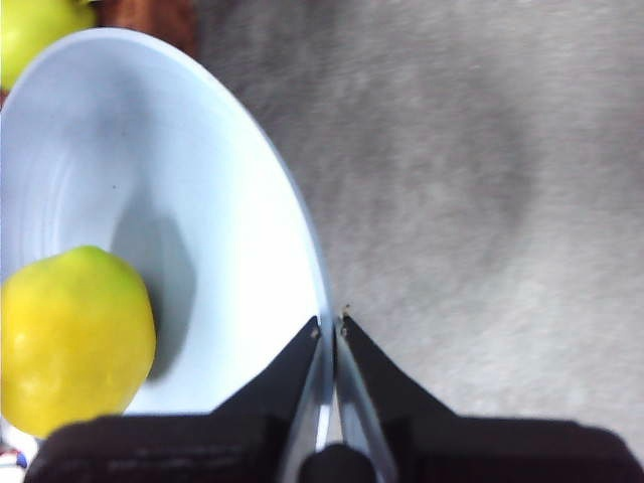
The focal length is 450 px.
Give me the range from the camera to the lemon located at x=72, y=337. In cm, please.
16.7 cm
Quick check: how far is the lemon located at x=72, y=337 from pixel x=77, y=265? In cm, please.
3.0 cm
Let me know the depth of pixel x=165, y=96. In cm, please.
16.1 cm
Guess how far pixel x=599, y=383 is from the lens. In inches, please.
6.9 in
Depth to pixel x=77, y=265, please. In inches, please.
7.1 in
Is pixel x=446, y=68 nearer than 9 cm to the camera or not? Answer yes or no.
no
